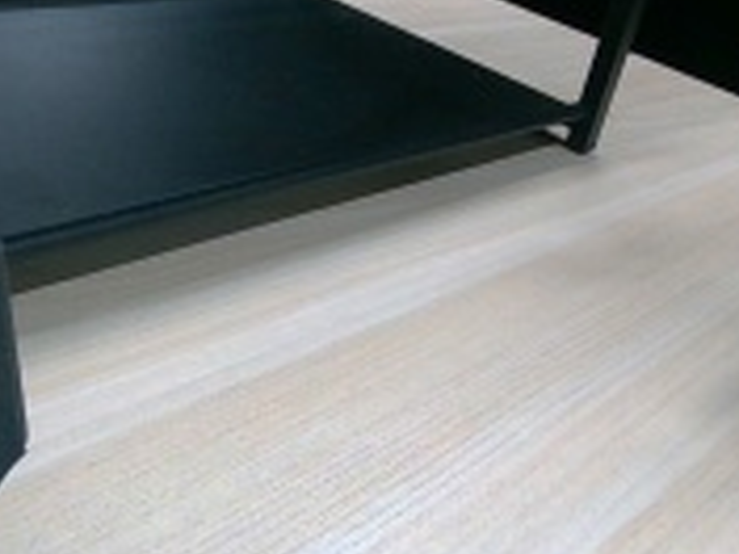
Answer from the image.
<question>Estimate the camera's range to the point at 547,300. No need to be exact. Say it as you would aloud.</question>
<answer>Eleven inches</answer>
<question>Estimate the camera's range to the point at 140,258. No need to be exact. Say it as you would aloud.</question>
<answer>Ten inches</answer>
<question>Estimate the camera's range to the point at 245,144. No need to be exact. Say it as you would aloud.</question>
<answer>Twelve inches</answer>
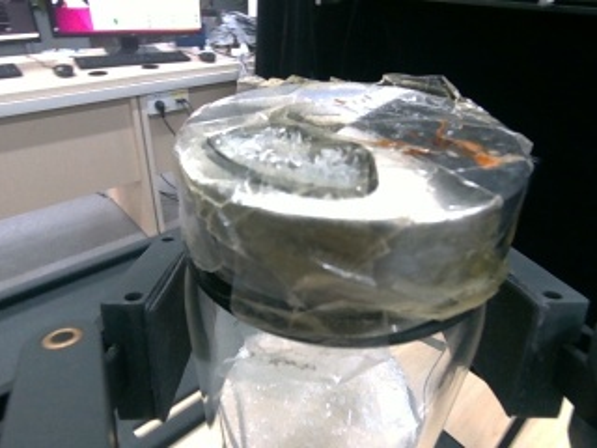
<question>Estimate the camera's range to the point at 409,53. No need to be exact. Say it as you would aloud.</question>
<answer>Forty-seven inches</answer>
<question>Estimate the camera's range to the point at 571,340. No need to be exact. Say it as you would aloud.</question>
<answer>Three inches</answer>
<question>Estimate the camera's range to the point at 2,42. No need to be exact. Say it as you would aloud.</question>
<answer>Sixty-one inches</answer>
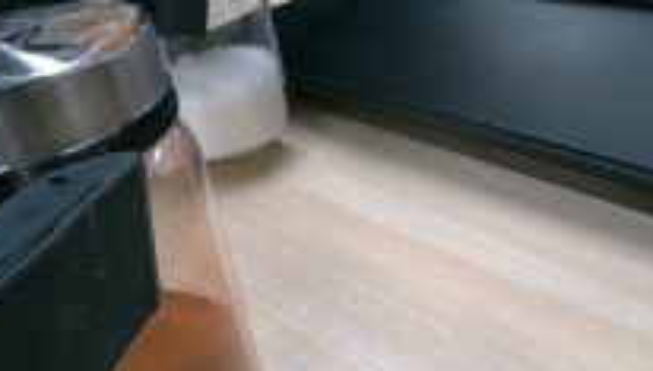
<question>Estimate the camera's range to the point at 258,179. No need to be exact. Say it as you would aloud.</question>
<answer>Twelve inches</answer>
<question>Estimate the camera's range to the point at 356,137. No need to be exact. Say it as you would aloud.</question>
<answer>Thirteen inches</answer>
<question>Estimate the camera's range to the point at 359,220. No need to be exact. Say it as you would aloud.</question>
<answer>Ten inches</answer>
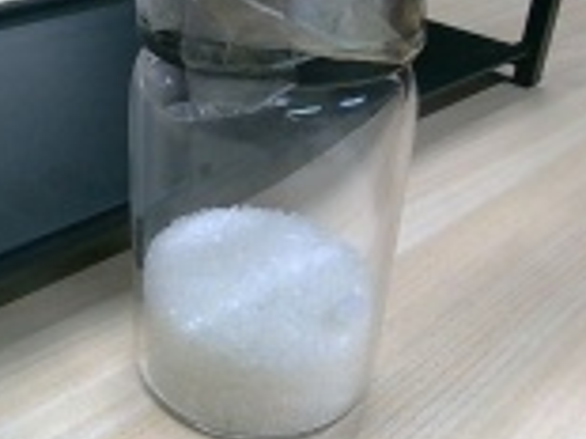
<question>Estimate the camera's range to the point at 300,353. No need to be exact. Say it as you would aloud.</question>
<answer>Seven inches</answer>
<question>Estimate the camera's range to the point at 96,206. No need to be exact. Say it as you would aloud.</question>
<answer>Ten inches</answer>
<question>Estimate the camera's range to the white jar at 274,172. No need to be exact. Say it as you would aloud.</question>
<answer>Six inches</answer>
